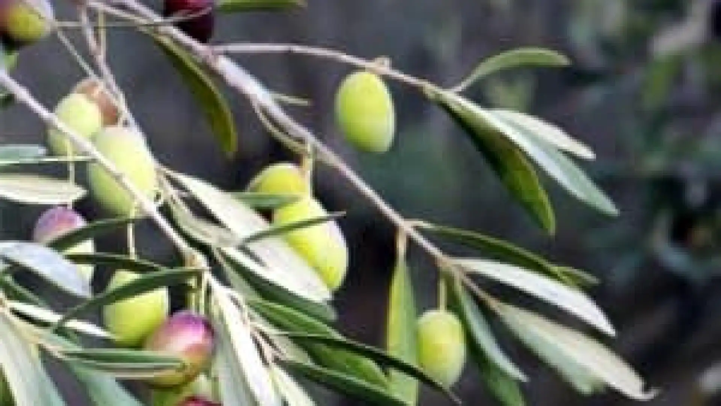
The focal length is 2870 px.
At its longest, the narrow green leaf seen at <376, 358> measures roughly 4.5 centimetres.
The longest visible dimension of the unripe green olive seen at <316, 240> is 2.4 centimetres.
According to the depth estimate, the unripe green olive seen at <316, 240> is 73.1 centimetres from the camera.
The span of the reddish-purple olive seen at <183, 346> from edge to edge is 1.8 centimetres.
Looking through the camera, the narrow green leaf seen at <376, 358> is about 69.1 centimetres away.
